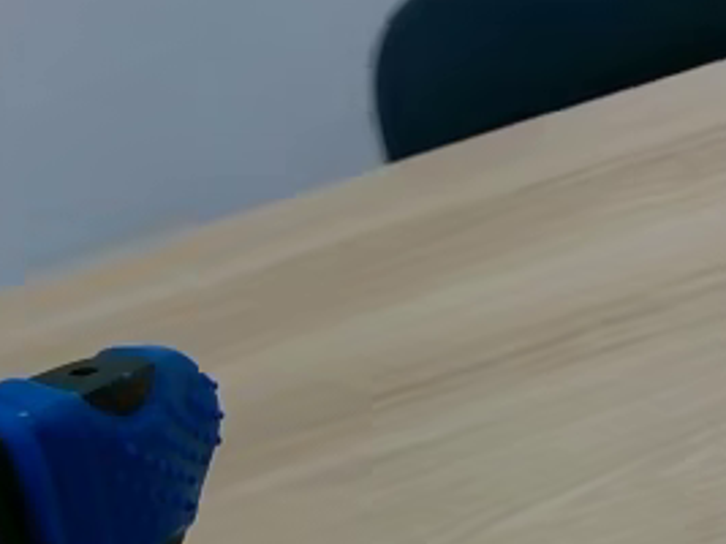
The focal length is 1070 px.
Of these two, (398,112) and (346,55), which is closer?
(398,112)

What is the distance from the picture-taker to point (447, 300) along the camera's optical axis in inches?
21.53

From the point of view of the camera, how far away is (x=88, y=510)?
0.098 m

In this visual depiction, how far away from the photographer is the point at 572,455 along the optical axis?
43.2cm

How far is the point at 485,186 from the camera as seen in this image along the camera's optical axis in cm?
62.4

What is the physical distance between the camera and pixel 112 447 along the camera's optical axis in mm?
100

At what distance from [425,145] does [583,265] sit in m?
0.186

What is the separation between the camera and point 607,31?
0.688 meters

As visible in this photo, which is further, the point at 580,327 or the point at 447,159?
the point at 447,159

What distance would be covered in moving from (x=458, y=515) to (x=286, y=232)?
267 mm

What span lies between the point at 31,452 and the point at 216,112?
0.884 meters

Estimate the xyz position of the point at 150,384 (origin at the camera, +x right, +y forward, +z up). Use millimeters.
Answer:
(-20, 106, -11)

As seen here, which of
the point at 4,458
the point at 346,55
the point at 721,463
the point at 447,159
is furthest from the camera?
the point at 346,55

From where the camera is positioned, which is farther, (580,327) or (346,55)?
(346,55)

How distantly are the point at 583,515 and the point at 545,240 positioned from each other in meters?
0.192

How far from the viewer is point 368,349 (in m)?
0.536

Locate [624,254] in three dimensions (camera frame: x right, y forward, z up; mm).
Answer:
(132, 531, 9)

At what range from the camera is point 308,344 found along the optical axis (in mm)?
556

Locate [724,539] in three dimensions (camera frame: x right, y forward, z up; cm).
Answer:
(13.3, 37.3, -9.9)

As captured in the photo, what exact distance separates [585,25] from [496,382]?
30.3 cm

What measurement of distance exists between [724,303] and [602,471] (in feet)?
0.369

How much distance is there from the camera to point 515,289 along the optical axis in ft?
1.761

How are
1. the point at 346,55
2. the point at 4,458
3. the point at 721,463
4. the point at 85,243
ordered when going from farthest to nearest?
1. the point at 346,55
2. the point at 85,243
3. the point at 721,463
4. the point at 4,458
